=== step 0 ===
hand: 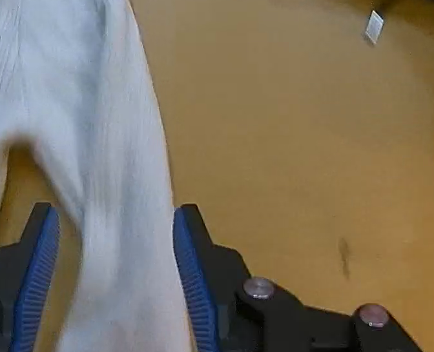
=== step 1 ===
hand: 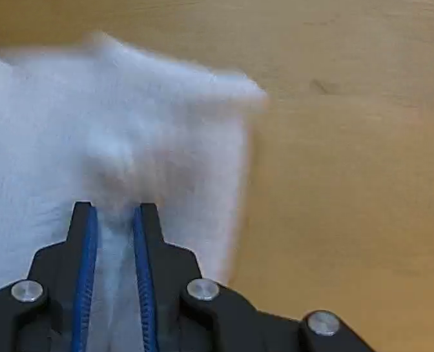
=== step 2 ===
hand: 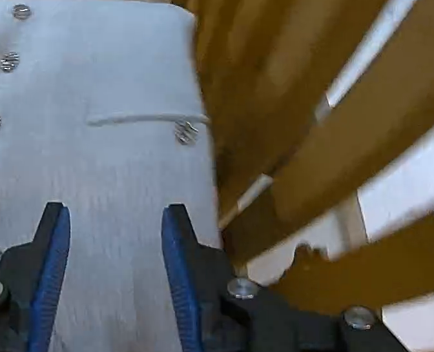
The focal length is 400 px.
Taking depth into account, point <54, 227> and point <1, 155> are 8.5 cm apart.
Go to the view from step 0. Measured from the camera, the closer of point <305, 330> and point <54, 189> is point <305, 330>.
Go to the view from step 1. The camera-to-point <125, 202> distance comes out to 12.8 cm.
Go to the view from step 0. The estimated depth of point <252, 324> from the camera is 8.3 cm.
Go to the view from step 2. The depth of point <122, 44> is 18.4 cm.
